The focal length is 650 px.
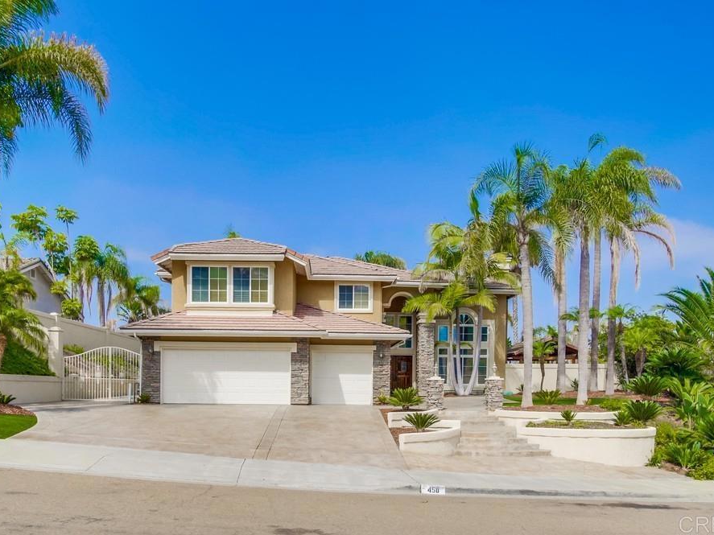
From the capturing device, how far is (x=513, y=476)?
13768 millimetres

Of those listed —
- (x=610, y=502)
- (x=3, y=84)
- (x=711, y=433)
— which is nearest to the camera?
(x=610, y=502)

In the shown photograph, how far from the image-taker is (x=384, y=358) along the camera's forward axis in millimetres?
25113

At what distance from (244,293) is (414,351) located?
31.5 feet

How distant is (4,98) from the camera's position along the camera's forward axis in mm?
19920

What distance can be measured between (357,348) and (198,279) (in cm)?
666

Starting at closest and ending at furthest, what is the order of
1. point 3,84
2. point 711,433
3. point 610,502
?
point 610,502 < point 711,433 < point 3,84

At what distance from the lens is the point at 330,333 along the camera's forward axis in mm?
24278

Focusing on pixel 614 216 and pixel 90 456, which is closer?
pixel 90 456

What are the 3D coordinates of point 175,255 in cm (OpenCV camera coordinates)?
(-679, -45, 2449)

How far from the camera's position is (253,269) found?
25175 mm

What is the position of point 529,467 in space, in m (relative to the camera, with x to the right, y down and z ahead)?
(4.05, 4.71, 15.37)

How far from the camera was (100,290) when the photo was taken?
4516 cm

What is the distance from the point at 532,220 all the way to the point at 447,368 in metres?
11.5

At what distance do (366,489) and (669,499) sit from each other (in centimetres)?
589

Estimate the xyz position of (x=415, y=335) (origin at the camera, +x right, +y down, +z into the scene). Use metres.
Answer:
(2.79, 3.22, 31.09)

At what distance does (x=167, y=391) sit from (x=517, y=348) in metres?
21.5

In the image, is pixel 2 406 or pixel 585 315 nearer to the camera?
pixel 2 406

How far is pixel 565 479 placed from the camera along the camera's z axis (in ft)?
45.0

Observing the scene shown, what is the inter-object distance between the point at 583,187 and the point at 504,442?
9338 millimetres

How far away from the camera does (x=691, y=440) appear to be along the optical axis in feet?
55.1

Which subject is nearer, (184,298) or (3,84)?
(3,84)

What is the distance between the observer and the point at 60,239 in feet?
141
